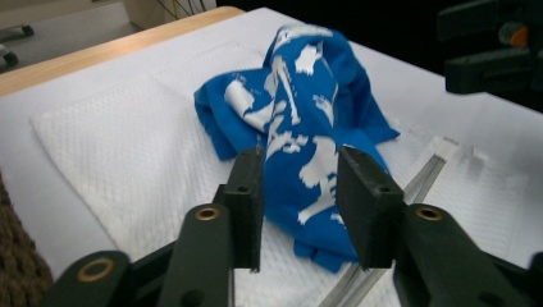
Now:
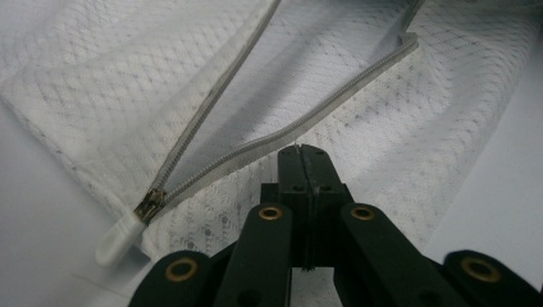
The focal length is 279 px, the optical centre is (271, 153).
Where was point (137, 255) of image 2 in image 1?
out of view
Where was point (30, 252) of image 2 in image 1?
out of view
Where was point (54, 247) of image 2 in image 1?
out of view
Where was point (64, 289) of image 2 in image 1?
out of view
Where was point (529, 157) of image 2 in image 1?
out of view
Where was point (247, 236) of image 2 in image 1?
on the gripper
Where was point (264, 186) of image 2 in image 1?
on the gripper
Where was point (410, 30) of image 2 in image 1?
hidden
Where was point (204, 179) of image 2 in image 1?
out of view
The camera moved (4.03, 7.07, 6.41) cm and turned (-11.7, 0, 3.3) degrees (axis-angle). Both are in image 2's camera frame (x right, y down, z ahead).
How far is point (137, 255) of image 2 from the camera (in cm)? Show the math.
Match in image 1: out of view, so can't triangulate
Depth ≈ 8.2 cm
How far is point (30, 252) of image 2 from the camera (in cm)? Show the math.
Match in image 1: out of view, so can't triangulate
Depth ≈ 9.8 cm
